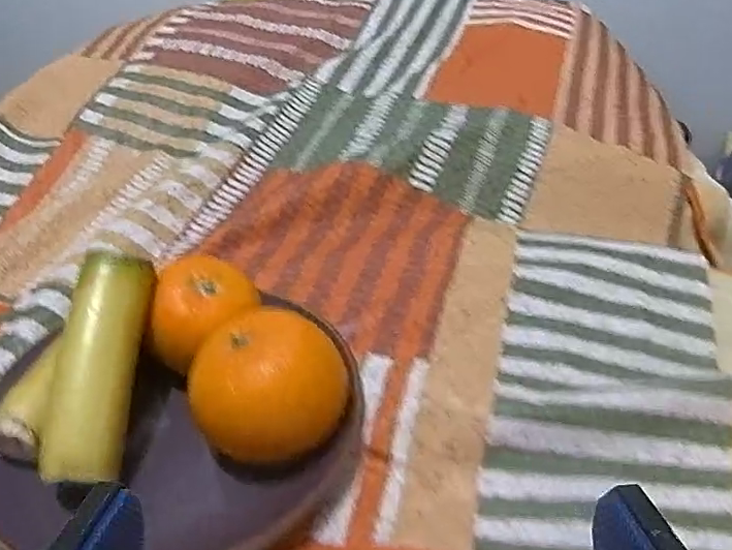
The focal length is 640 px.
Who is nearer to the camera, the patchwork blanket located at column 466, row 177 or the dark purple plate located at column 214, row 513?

I'd say the dark purple plate.

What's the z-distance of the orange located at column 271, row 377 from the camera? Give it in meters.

0.245 m.

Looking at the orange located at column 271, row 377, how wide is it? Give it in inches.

2.5 in or so.

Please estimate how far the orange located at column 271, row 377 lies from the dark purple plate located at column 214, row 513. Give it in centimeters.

I get 6.3 cm.

